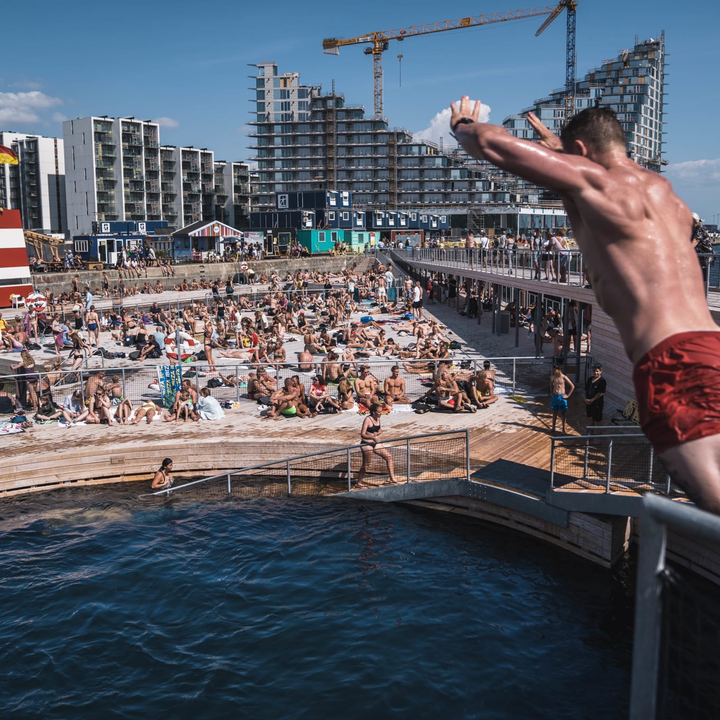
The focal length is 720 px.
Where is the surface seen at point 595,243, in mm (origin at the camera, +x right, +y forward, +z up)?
(793, 2439, 392)

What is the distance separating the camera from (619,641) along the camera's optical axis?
9938 mm

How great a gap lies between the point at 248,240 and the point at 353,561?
210 feet

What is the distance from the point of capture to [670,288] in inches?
91.7

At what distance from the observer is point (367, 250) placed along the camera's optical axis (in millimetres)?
73438

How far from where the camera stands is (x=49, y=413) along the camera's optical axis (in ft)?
58.4

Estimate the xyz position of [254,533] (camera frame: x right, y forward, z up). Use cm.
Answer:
(-192, 1315, -316)

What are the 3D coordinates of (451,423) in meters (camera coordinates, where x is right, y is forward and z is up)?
(2.06, 16.25, -1.43)

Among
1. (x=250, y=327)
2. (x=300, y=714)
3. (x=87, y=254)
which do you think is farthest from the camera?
(x=87, y=254)

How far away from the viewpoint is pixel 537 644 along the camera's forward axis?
973 centimetres

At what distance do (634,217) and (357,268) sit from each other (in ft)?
215

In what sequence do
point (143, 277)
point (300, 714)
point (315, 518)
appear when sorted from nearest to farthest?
point (300, 714), point (315, 518), point (143, 277)

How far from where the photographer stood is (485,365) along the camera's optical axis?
18531mm

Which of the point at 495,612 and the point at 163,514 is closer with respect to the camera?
the point at 495,612

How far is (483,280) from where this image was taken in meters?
31.3

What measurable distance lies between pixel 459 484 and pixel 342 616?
3.87 meters

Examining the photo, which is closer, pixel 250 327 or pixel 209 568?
pixel 209 568

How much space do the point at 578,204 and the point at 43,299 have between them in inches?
1344

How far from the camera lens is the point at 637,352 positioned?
2365 mm

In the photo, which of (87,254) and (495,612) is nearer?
(495,612)

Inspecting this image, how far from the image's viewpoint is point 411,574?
11.6 metres

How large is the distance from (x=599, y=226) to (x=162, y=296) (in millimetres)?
44473

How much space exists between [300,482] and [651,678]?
1380 cm
